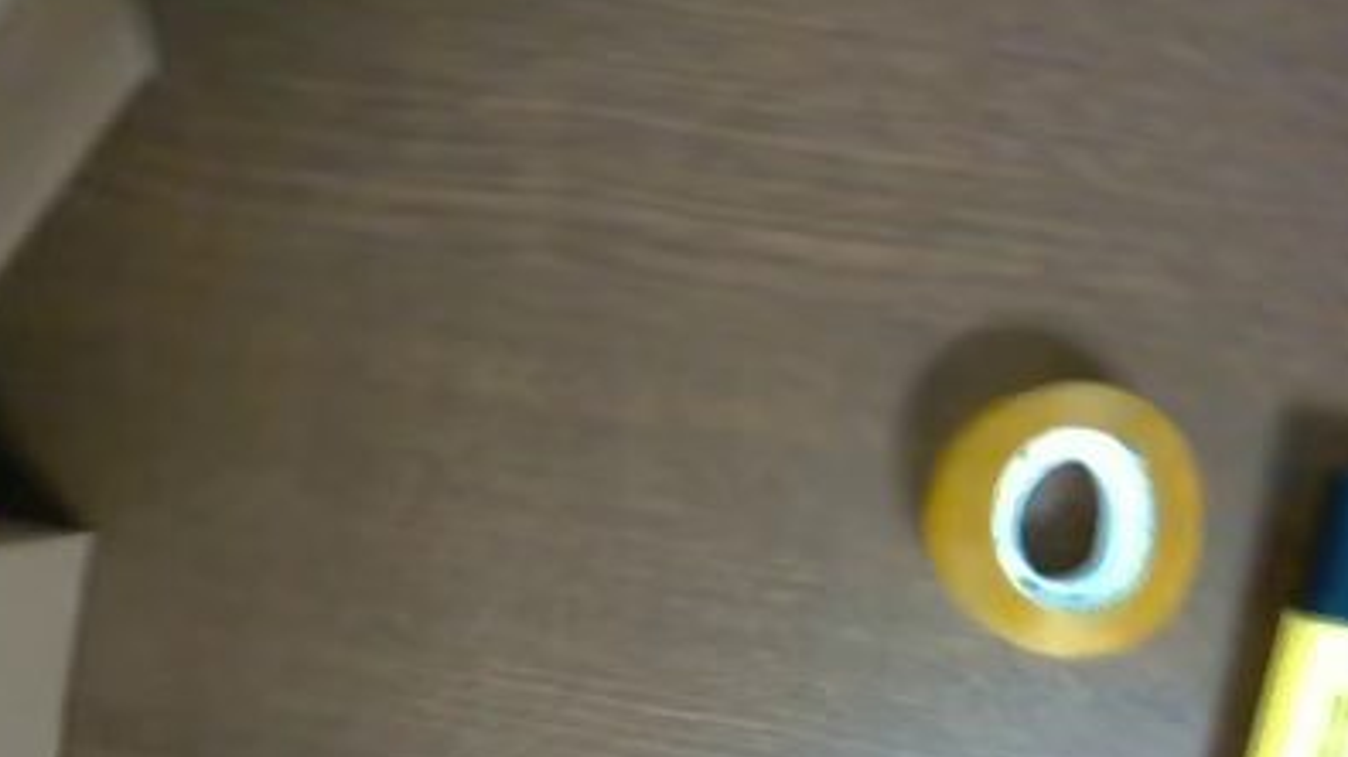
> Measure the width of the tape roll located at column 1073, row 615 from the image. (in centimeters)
Something like 5.5cm.
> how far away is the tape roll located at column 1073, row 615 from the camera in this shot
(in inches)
The camera is 9.2in from the tape roll located at column 1073, row 615.
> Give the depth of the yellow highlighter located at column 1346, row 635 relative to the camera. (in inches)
I'd say 9.1in.
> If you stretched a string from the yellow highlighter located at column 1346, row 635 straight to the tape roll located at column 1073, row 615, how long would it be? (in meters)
roughly 0.057m
